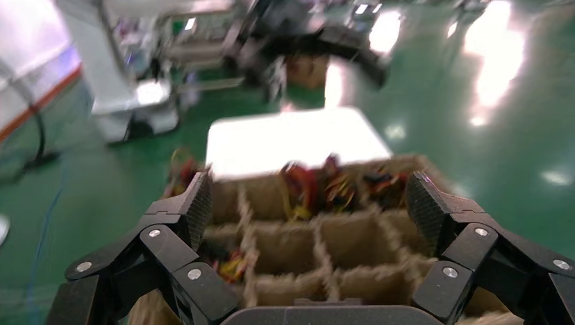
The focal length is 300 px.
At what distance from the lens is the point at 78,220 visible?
191.0 cm

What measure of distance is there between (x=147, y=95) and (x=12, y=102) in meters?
1.682

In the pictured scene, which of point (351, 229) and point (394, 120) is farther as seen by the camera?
point (394, 120)

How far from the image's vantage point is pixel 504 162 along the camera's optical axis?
2.127 metres

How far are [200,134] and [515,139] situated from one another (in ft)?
8.391

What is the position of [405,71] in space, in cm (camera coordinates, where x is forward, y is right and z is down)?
(350.2, 137.1, -106.1)

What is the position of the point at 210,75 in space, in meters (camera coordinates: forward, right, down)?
(3.722, -0.943, -1.074)

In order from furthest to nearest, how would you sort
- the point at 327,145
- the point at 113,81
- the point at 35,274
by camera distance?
the point at 113,81, the point at 35,274, the point at 327,145

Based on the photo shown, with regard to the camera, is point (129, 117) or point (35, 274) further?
point (129, 117)

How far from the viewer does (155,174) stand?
7.392 ft

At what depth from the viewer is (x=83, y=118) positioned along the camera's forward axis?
3.023 metres

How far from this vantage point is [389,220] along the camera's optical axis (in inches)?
15.79

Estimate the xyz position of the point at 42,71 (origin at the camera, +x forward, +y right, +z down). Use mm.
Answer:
(3609, -2948, -1092)

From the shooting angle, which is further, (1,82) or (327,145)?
(1,82)

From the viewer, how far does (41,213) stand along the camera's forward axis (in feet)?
6.488

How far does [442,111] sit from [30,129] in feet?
12.732

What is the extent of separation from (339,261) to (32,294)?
1.808 metres

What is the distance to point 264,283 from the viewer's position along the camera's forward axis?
32.5cm

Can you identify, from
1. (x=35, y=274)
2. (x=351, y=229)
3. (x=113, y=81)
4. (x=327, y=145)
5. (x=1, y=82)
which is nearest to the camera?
(x=351, y=229)

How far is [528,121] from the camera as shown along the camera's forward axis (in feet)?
8.318

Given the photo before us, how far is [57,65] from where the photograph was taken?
3.906 meters

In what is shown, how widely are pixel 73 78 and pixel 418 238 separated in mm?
4728

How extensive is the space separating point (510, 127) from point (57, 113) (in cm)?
428.4
